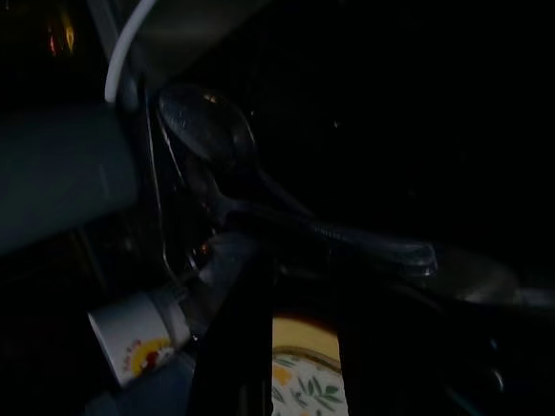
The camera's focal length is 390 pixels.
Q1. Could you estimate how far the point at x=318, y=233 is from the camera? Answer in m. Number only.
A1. 0.120

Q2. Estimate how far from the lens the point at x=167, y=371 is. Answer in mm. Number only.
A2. 401

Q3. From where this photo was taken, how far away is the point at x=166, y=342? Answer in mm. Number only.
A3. 396

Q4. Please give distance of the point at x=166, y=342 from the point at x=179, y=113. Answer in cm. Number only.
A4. 29.0

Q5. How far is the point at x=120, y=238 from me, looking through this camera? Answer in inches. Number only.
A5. 18.5

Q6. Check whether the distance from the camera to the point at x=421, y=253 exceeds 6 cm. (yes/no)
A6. Yes

